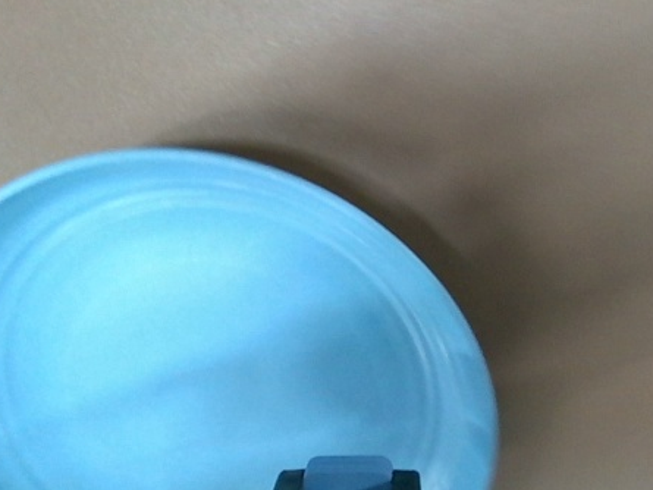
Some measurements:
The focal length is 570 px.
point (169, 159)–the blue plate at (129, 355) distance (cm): 8.0
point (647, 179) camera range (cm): 16.8
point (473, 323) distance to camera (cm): 18.9
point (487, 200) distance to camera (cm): 17.6
